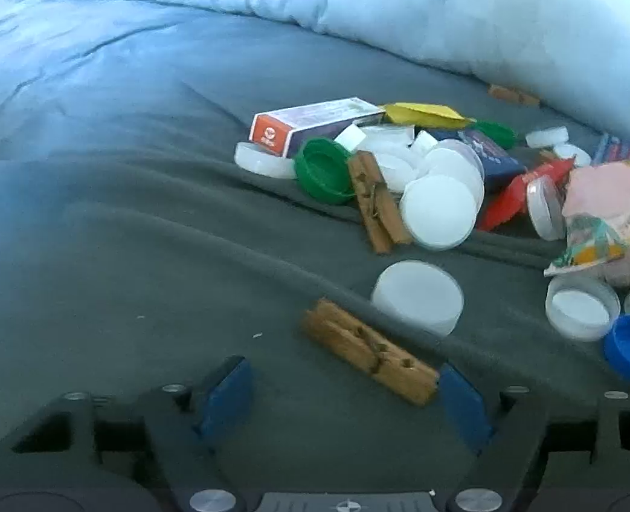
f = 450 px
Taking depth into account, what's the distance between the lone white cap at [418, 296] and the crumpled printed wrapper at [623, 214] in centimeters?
11.4 cm
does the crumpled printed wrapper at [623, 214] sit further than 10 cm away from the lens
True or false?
true
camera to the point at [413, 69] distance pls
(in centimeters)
46.4 cm
